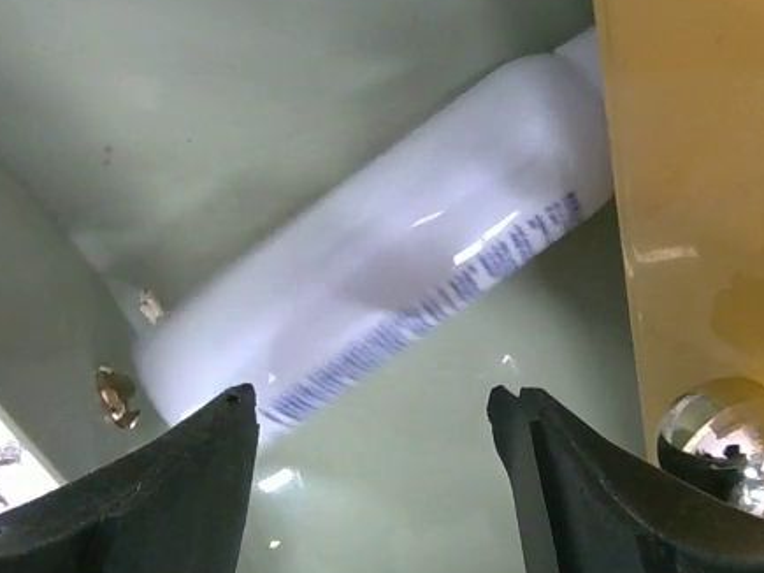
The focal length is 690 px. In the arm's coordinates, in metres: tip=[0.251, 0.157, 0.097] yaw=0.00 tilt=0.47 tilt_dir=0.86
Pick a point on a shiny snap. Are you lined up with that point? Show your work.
Shiny snap: at (720, 443)
Where the gripper would land: (362, 353)
Offset right in the image ≈ 0.038 m
Offset up in the image ≈ 0.022 m, ignoring height (the point only appears below the landing spot because of the viewpoint)
Image right, in the arm's axes = (cos(yaw), sin(yaw)) = (cos(0.00), sin(0.00)) = (1.000, 0.000)
Image up, in the arm's axes = (-sin(yaw), cos(yaw)) = (0.000, 1.000)
Move = offset right × image right + offset up × image up = 0.038 × (1.000, 0.000) + 0.022 × (0.000, 1.000) = (0.038, 0.022) m
New position = tip + move = (0.251, 0.157) + (0.038, 0.022) = (0.289, 0.179) m
Distance to move = √(0.038² + 0.022²) = 0.044 m
Lined up (within 0.02 m)? 0.044 ≥ 0.02, so no
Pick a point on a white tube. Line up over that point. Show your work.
White tube: at (392, 268)
Where the gripper would land: (362, 353)
Offset right in the image ≈ 0.010 m
Offset up in the image ≈ 0.019 m
Image right, in the arm's axes = (cos(yaw), sin(yaw)) = (cos(0.00), sin(0.00)) = (1.000, 0.000)
Image up, in the arm's axes = (-sin(yaw), cos(yaw)) = (0.000, 1.000)
Move = offset right × image right + offset up × image up = 0.010 × (1.000, 0.000) + 0.019 × (0.000, 1.000) = (0.010, 0.019) m
New position = tip + move = (0.251, 0.157) + (0.010, 0.019) = (0.261, 0.176) m
Distance to move = √(0.010² + 0.019²) = 0.021 m
Lined up already (within 0.02 m)? 0.021 ≥ 0.02, so no
